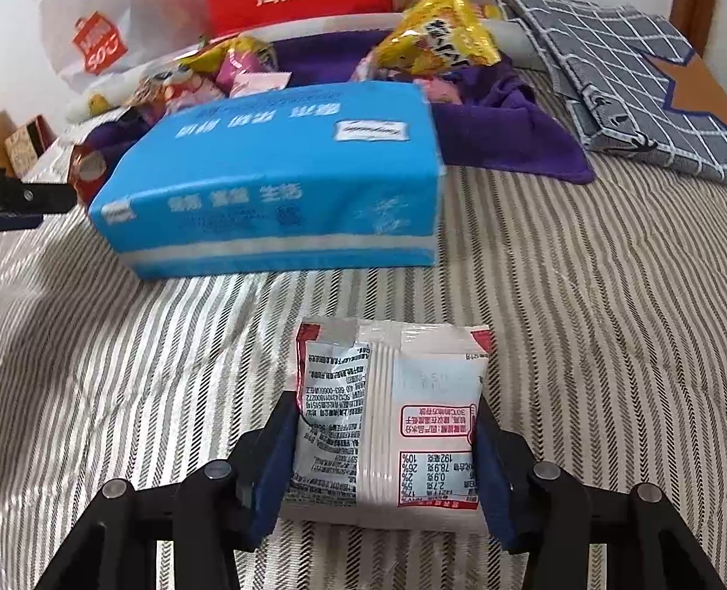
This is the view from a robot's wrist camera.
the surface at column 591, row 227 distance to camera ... 17 cm
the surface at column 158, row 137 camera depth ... 15 cm
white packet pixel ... column 387, row 426
